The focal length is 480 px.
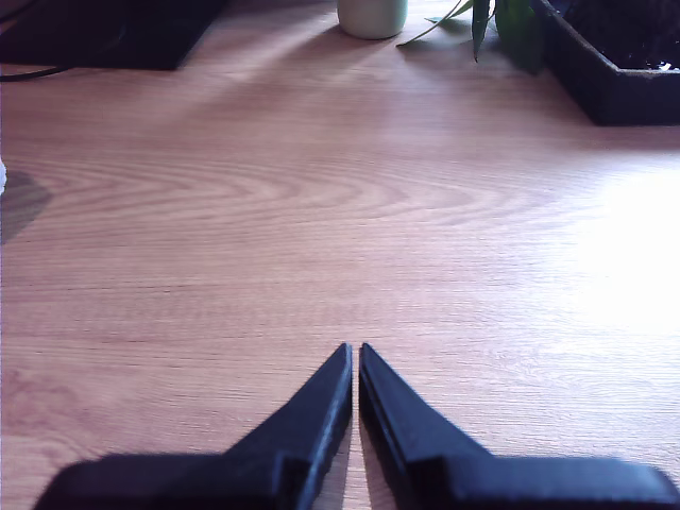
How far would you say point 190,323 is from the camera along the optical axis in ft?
0.723

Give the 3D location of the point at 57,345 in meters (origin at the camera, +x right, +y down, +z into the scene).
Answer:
(-0.128, 0.039, 0.213)

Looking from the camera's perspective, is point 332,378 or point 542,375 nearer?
point 332,378

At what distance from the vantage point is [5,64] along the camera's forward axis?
1.292 ft

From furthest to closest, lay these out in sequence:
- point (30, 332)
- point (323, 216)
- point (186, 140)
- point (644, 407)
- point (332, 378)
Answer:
point (186, 140)
point (323, 216)
point (30, 332)
point (644, 407)
point (332, 378)

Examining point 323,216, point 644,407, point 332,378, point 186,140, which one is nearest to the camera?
point 332,378

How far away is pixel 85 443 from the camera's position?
18.4cm

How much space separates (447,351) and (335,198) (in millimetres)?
114

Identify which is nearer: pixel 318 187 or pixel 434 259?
pixel 434 259

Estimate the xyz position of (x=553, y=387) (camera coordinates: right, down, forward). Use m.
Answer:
(0.083, 0.052, 0.196)

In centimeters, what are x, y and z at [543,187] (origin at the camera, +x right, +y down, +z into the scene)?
(11.3, -4.1, 27.9)

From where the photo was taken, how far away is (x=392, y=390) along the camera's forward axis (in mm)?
101

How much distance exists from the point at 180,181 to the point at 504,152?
0.657ft

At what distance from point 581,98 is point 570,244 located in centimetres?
15.1

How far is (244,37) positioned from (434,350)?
1.107 feet

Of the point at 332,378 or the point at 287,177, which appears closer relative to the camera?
the point at 332,378

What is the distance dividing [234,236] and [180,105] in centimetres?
14.5

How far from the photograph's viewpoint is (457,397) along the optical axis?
0.194 meters

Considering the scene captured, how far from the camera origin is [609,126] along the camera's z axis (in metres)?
0.323

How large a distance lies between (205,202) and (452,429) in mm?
224

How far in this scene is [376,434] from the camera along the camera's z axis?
9.6 centimetres

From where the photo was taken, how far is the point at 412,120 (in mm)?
329

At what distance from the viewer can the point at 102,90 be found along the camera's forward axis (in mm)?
362
